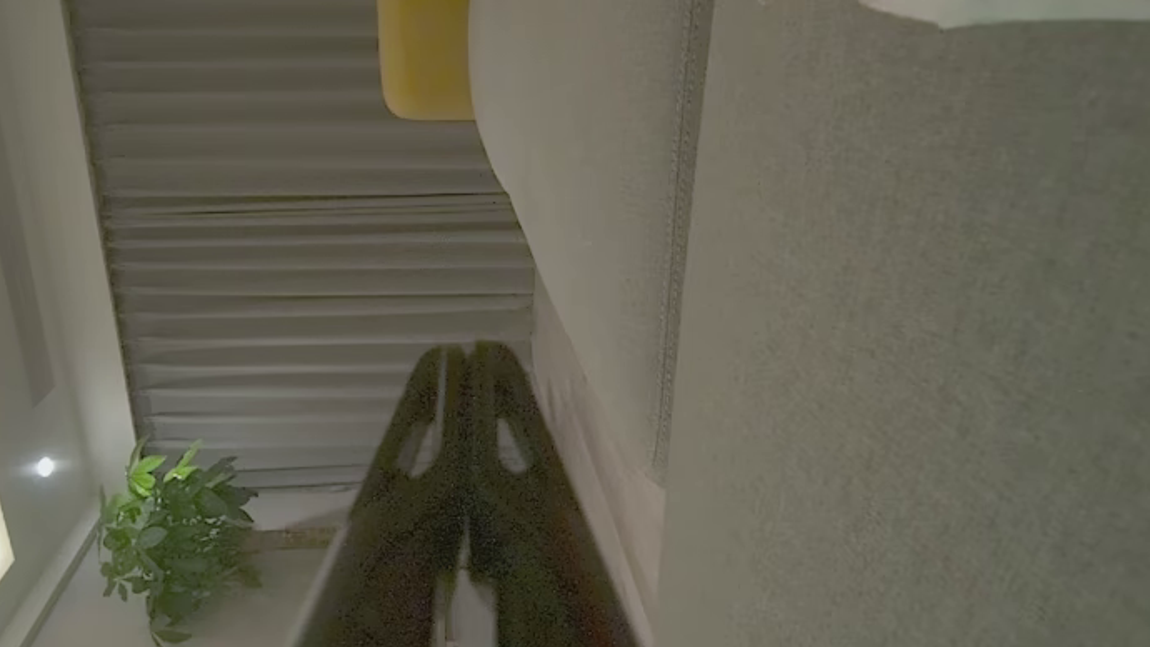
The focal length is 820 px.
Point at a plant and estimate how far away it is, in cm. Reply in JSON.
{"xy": [172, 519], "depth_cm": 348.4}
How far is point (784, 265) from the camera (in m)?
0.27
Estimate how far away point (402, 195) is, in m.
3.85
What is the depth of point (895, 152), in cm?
20.8
